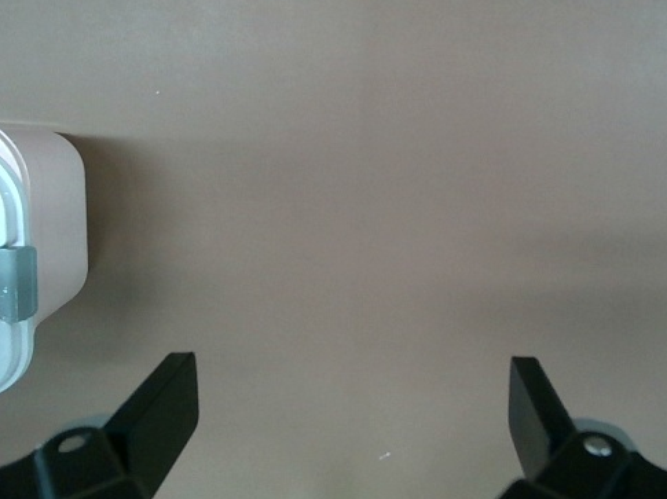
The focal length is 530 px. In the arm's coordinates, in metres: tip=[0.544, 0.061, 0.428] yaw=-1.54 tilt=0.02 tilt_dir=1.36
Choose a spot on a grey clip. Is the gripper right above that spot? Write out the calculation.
Grey clip: pixel (6, 282)
Where the gripper would land: (388, 187)
Gap right in the image ~ -0.316 m
Gap up in the image ~ -0.055 m
Image right, in the arm's axes = (cos(yaw), sin(yaw)) = (cos(-1.54), sin(-1.54)) = (0.031, -1.000)
Image up, in the arm's axes = (-sin(yaw), cos(yaw)) = (1.000, 0.031)
Move = gap right * image right + gap up * image up = -0.316 * (0.031, -1.000) + (-0.055) * (1.000, 0.031) = (-0.065, 0.314) m
New position = tip + move = (0.544, 0.061) + (-0.065, 0.314) = (0.479, 0.375) m
Length of the move = sqrt((-0.065)**2 + 0.314**2) = 0.321 m
Lined up (within 0.02 m)? 0.321 >= 0.02, so no
